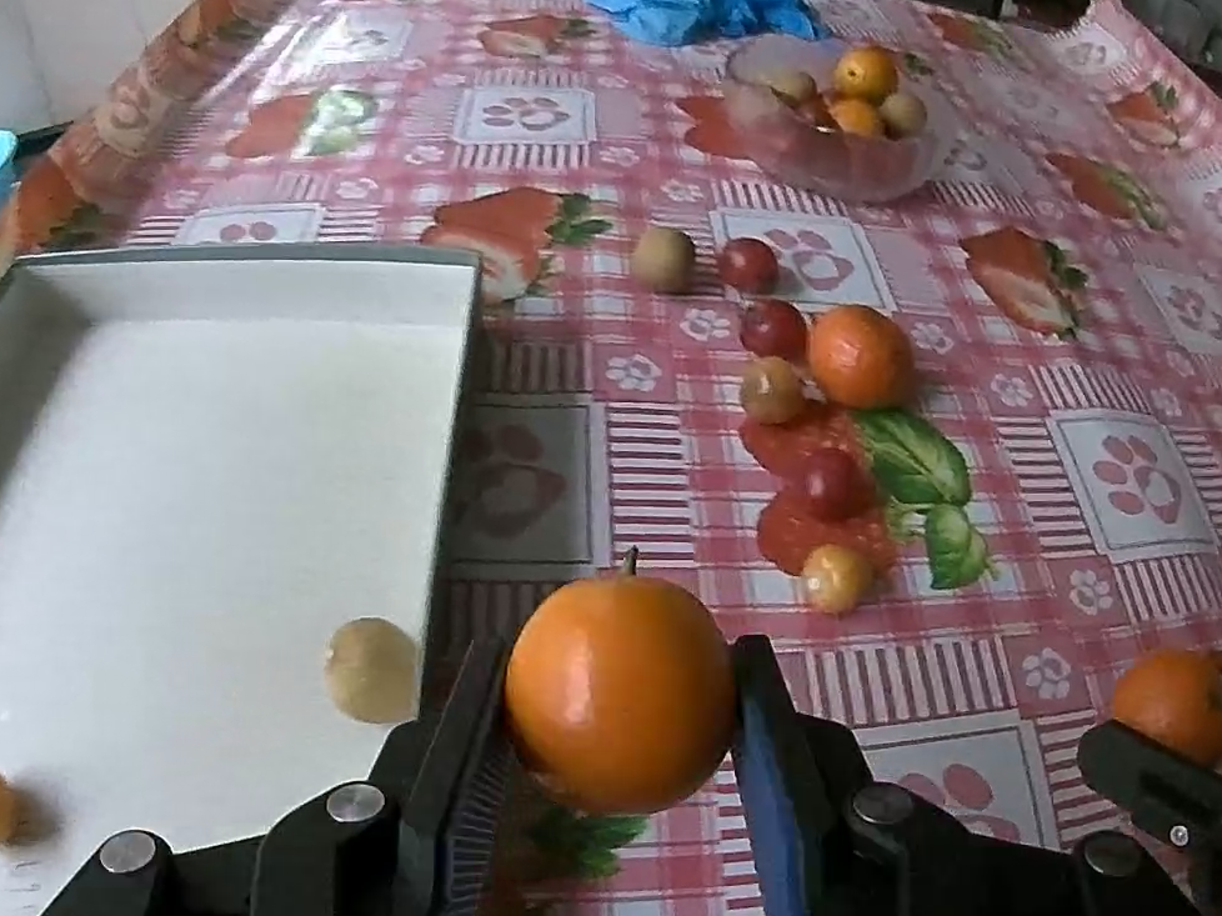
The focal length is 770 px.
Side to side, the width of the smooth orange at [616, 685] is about 3.1 centimetres.
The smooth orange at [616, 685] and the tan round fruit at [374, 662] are 10.4 centimetres apart.
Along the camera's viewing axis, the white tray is 23.3 centimetres out.
